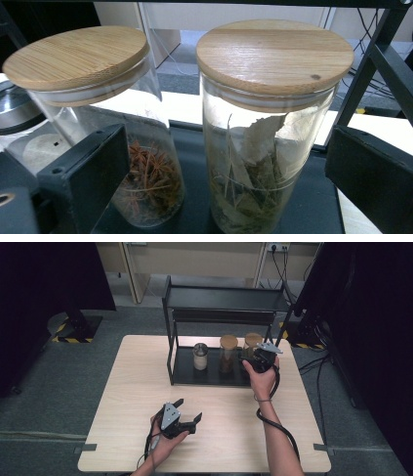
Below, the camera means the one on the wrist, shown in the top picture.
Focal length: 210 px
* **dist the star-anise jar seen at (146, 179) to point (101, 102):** 0.070 m.
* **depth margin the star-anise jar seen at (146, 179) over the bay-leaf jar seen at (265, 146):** 0.047 m.
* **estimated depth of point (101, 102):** 0.101 m.
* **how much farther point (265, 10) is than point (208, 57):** 1.179 m.
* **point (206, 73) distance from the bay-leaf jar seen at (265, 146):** 0.045 m.
